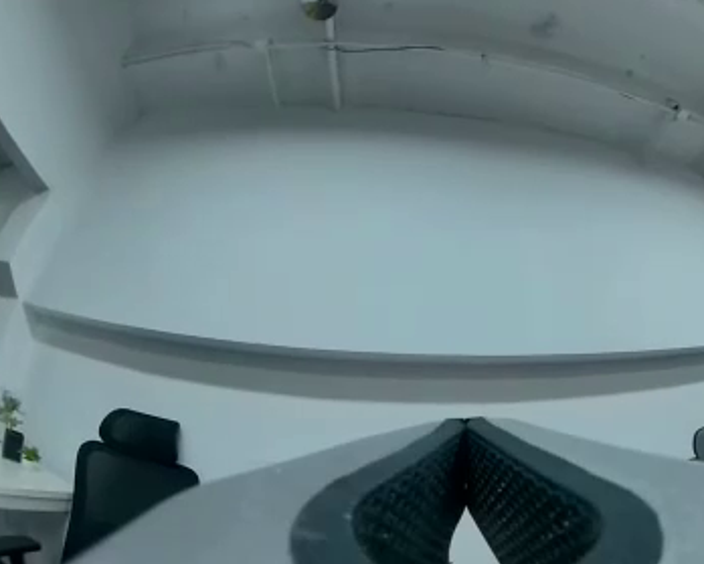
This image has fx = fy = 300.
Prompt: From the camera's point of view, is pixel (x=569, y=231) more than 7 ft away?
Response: No

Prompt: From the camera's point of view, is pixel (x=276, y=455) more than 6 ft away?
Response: No

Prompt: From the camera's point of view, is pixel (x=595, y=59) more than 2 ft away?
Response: Yes

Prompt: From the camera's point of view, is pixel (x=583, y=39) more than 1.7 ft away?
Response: Yes

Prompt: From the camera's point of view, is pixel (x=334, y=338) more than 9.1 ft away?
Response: No

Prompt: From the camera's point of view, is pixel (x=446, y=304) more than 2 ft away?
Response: Yes

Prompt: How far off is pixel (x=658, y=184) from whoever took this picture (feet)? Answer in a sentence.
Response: Pixel (x=658, y=184) sits about 4.6 ft away.

